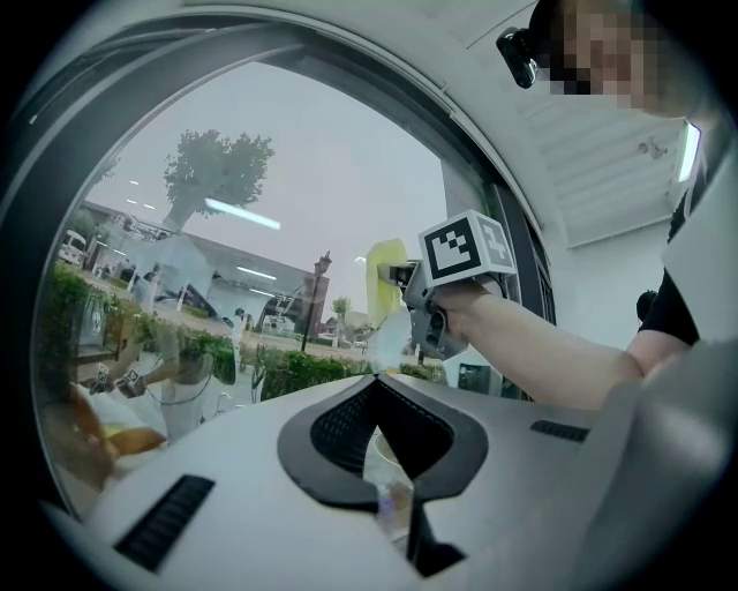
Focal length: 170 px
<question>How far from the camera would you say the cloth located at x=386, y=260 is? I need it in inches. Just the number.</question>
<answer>11.2</answer>
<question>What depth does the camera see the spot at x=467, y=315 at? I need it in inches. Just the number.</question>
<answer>6.4</answer>
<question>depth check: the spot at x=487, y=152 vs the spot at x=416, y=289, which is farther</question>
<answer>spot at x=487, y=152</answer>
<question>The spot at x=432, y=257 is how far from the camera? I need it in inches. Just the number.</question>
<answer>6.6</answer>
